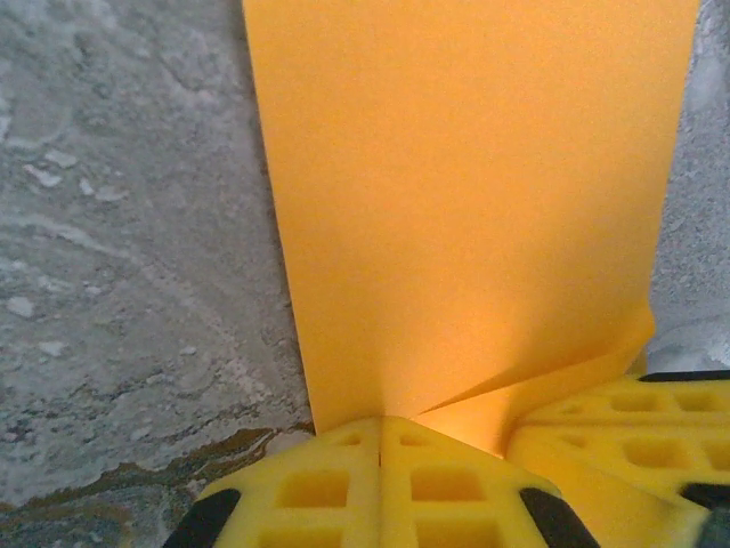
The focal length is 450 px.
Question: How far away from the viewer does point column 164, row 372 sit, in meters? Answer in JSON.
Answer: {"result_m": 0.069}

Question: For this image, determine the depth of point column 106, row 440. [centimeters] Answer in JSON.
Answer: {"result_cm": 6.8}

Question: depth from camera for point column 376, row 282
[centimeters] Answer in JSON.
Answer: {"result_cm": 8.0}

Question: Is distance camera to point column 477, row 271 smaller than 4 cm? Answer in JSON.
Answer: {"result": false}

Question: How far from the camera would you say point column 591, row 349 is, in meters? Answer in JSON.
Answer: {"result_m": 0.116}

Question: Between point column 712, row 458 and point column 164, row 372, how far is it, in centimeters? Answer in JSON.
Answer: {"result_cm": 9.9}

